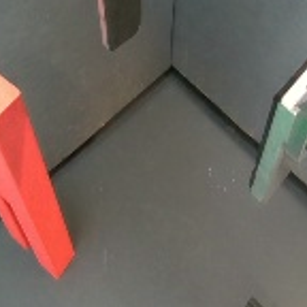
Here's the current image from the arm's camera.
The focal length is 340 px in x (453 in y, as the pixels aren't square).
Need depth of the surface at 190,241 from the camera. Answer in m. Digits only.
0.308
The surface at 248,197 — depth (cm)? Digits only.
33.0
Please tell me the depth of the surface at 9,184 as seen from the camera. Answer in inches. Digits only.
8.4
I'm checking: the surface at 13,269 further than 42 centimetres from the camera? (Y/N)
N
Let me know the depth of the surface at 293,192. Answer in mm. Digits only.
330
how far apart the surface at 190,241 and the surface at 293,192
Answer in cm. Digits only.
11.3
